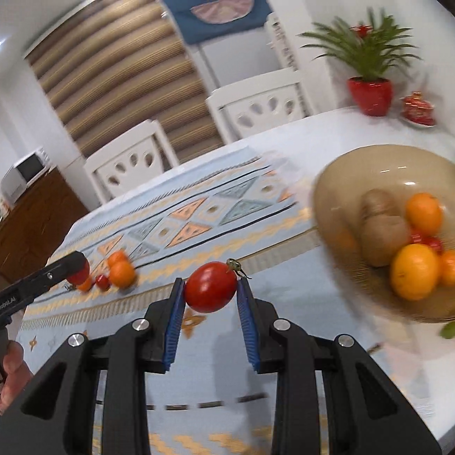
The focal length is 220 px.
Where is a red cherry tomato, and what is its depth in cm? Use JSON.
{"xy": [210, 288], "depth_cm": 11.2}
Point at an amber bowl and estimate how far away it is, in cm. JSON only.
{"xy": [377, 163], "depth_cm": 23.8}
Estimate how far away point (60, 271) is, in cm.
14.6
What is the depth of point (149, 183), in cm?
65.0
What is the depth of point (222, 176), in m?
0.442
